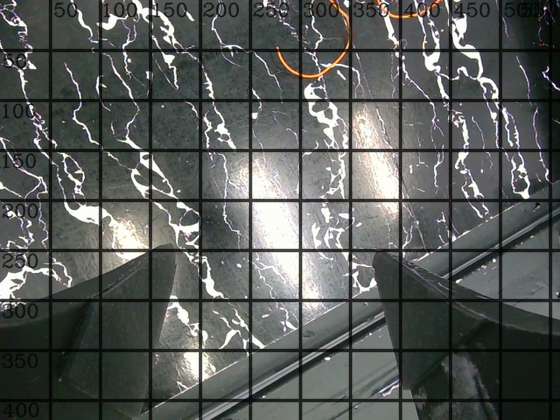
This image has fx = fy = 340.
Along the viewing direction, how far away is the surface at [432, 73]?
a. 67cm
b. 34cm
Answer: b.
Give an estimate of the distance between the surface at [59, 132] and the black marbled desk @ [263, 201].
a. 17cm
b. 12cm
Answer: a.
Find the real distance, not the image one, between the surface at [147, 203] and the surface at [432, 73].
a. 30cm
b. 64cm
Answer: a.
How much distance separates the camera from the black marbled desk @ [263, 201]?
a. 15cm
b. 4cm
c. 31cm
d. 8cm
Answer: c.
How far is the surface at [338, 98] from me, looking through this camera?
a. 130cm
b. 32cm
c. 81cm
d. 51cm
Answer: b.
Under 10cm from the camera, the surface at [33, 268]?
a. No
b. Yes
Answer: a.
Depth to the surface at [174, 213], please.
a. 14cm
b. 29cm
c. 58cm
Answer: b.
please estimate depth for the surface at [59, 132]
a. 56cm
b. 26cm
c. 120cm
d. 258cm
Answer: b.
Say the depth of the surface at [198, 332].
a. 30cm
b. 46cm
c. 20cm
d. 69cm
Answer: a.
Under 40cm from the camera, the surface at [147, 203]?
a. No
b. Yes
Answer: b.
